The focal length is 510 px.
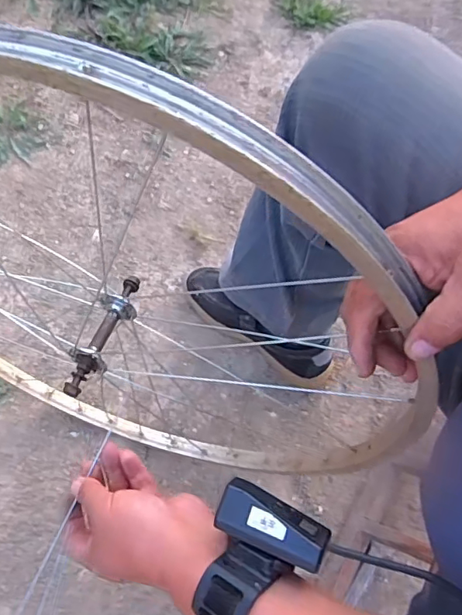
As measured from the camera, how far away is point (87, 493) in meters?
0.391

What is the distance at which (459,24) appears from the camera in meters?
1.182

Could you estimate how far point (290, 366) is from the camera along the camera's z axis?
0.767 m

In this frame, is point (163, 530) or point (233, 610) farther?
point (163, 530)

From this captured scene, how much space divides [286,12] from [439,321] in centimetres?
104.3

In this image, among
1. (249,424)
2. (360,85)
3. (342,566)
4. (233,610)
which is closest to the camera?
(233,610)

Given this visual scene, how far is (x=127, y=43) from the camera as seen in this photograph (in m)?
1.068

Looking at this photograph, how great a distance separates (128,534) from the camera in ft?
1.143

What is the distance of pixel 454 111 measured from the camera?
413mm

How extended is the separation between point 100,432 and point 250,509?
45.6 cm

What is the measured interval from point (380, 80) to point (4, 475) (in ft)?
2.173

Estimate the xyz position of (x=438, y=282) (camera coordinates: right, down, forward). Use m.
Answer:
(0.121, -0.013, 0.328)

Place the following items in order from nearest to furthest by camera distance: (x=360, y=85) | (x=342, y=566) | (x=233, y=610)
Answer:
1. (x=233, y=610)
2. (x=360, y=85)
3. (x=342, y=566)

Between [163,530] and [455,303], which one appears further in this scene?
[163,530]

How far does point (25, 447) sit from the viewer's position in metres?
0.713

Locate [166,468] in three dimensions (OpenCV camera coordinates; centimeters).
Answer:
(-9.7, 23.7, 72.8)

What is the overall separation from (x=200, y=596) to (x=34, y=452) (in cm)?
48.8

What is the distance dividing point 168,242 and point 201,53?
17.55 inches

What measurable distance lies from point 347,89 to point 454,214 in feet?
0.506

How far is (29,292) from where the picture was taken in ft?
2.709

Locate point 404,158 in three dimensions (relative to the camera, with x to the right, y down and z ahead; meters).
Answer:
(0.125, -0.109, 0.412)

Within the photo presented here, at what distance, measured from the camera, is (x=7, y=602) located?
62.2 centimetres

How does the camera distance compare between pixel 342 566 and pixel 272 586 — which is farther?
pixel 342 566
